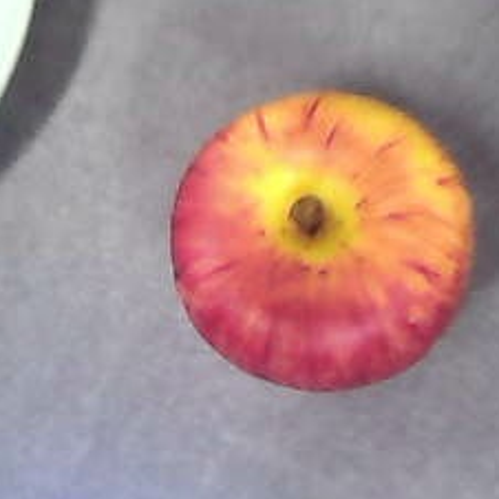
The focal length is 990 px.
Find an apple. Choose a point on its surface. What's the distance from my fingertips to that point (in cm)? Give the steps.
Where the fingertips would meet: at (211, 356), depth ≈ 13.4 cm
Apple: at (323, 210), depth ≈ 22.4 cm
Ahead = object depth − fingertip depth = 22.4 − 13.4 = 9.0 cm
Right of the fingertips ≈ 2.5 cm
Down from the fingertips ≈ -1.5 cm
Total distance = √(ahead² + right² + down²) = √(9.0² + 2.5² + (-1.5)²) = 9.5 cm
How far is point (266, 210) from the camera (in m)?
0.225
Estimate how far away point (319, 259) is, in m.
0.221
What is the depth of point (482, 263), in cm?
27.6
